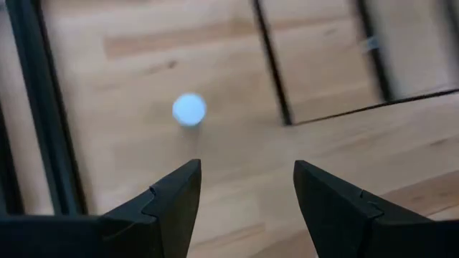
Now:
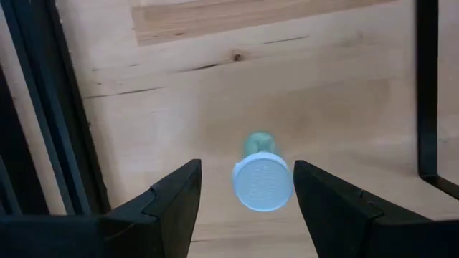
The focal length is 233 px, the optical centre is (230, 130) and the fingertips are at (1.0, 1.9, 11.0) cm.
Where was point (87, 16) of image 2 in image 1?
[70, 42]
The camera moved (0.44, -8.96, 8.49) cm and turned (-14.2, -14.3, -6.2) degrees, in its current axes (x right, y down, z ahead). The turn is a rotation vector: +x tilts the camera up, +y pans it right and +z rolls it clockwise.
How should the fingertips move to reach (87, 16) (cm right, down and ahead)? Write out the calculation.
Match in image 1: (70, 42)
Lens distortion: small
Without the rotation = (70, 42) rotated by (14.2, 14.3, 6.2) degrees = (142, -30)
Parallax in x = 142 − 87 = 55 px
Pixels from centre = 142 − 230 = -88 px
Depth = (focal length × move right − pixels from centre × move ahead) / parallax = (233 × 0.44 − (-88) × 8.49) / 55 = (102.52 − (-747.12)) / 55 = 849.64 / 55 = 15.4 cm
Right of the camera ≈ -9.6 cm
Down from the camera ≈ -7.7 cm
From the fingertips = (right, down, depth) − fingertips = (-9.6, -7.7, 15.4) − (1.0, 1.9, 11.0) = (-10.6, -9.6, 4.4) cm
Between the fingers? no
